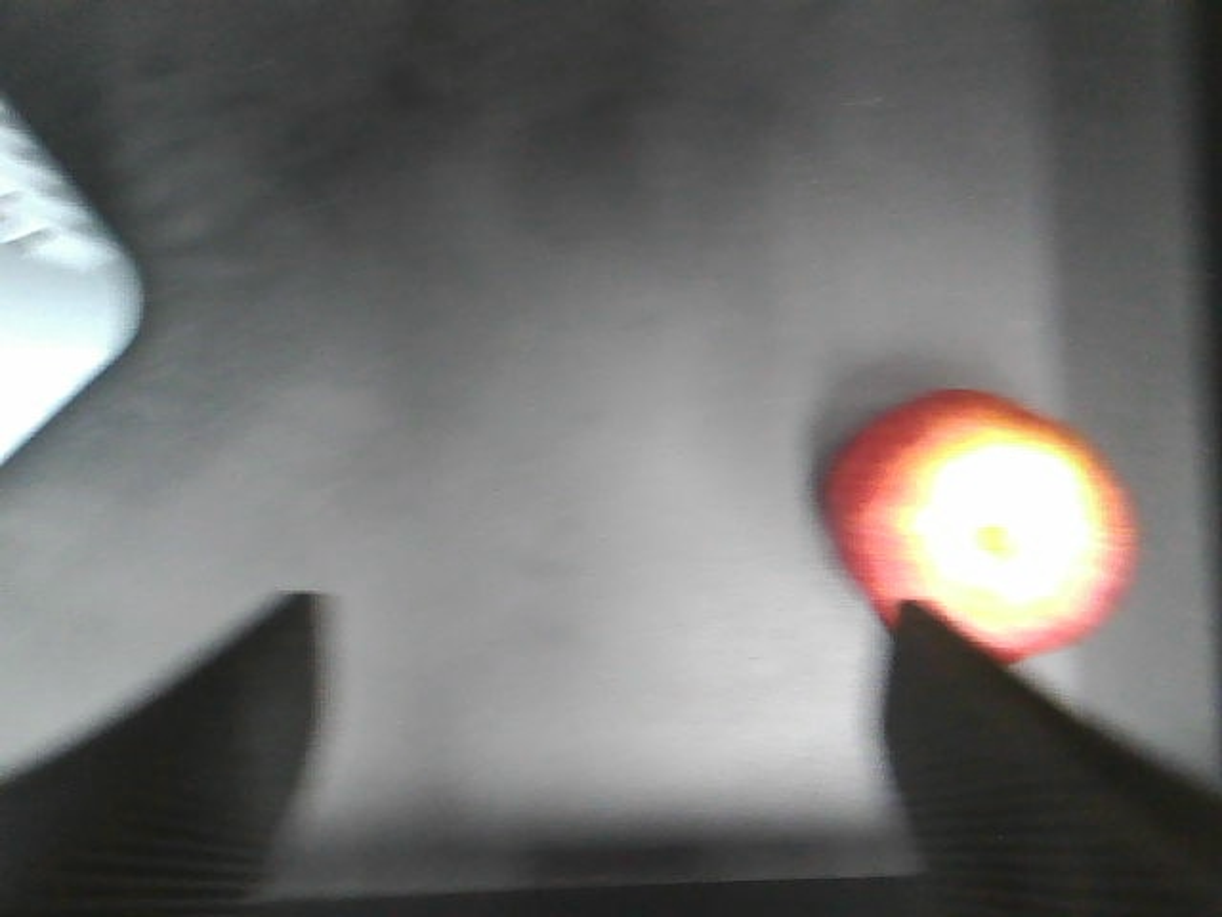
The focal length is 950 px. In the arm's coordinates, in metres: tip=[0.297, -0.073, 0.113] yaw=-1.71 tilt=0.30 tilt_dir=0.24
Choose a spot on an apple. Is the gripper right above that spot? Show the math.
Apple: pixel (969, 507)
Where the gripper would land: (671, 465)
Gap right in the picture ≈ 0.081 m
Gap up in the picture ≈ 0.000 m
Picture right, in the arm's axes = (cos(yaw), sin(yaw)) = (cos(-1.71), sin(-1.71)) = (-0.139, -0.990)
Picture up, in the arm's axes = (-sin(yaw), cos(yaw)) = (0.990, -0.139)
Move = gap right × picture right + gap up × picture up = 0.081 × (-0.139, -0.990) + 0.000 × (0.990, -0.139) = (-0.011, -0.080) m
Target = tip + move = (0.297, -0.073) + (-0.011, -0.080) = (0.286, -0.153) m
Distance to move = √((-0.011)² + (-0.080)²) = 0.081 m
Lined up (within 0.02 m)? 0.081 ≥ 0.02, so no
